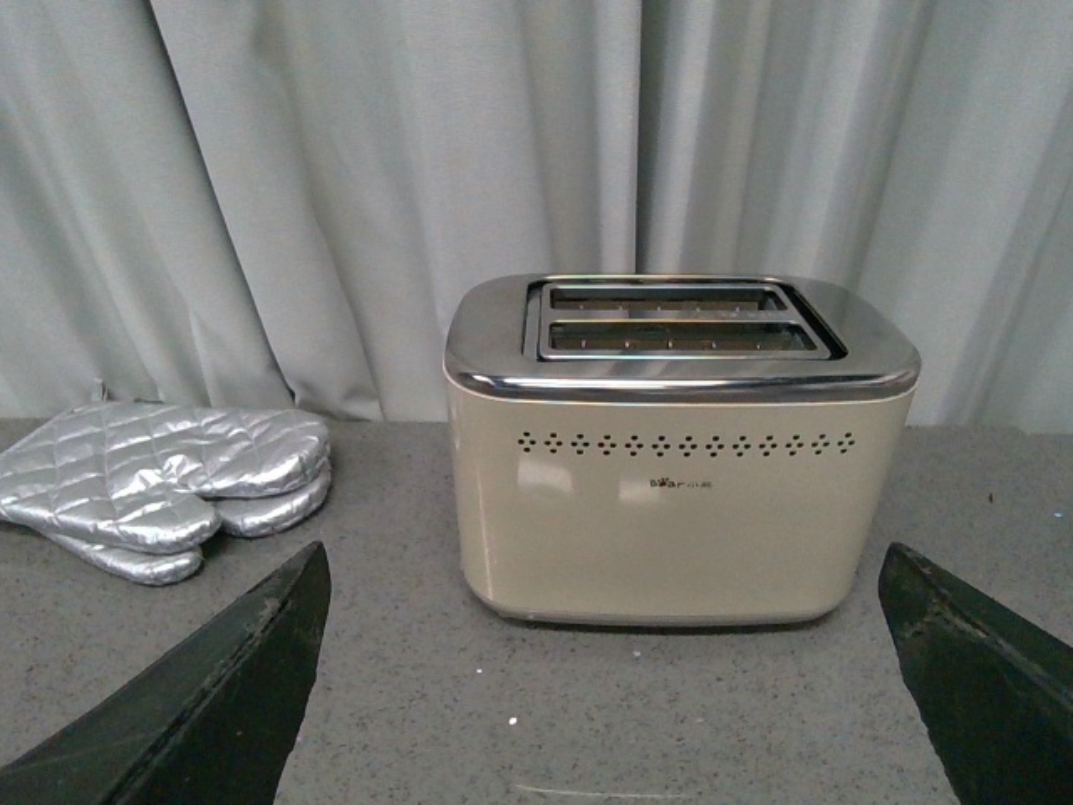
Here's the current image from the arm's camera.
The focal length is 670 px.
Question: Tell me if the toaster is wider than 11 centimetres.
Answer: Yes

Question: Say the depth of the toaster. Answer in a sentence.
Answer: In camera coordinates, the toaster has a depth of 33.4 centimetres.

